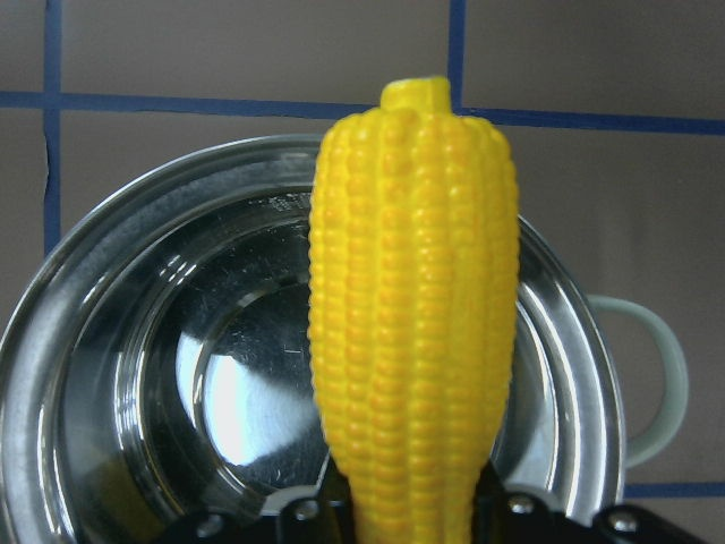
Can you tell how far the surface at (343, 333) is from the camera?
4.7 inches
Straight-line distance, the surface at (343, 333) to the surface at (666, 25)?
13.2 inches
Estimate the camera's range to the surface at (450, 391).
4.5 inches
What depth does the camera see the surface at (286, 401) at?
11.4 inches
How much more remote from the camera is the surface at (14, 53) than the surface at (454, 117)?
7.3 inches
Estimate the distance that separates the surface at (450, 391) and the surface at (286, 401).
7.5 inches
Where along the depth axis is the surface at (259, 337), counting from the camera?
11.2 inches
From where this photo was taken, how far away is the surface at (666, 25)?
13.1 inches
